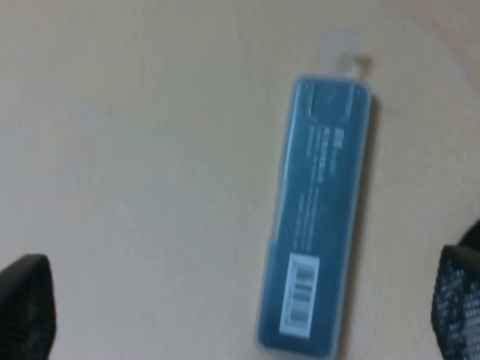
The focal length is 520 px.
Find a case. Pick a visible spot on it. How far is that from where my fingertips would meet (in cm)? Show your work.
Where the fingertips would meet: pixel (237, 284), depth ~ 12.0 cm
Case: pixel (315, 261), depth ~ 21.0 cm
Ahead = object depth - fingertip depth = 21.0 - 12.0 = 9.0 cm
Right of the fingertips ~ 3.3 cm
Down from the fingertips ~ 1.3 cm
Distance = sqrt(ahead**2 + right**2 + down**2) = sqrt(9.0**2 + 3.3**2 + 1.3**2) = 9.7 cm
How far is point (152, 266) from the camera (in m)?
0.24
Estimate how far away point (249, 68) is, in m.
0.24
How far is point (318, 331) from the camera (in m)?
0.21
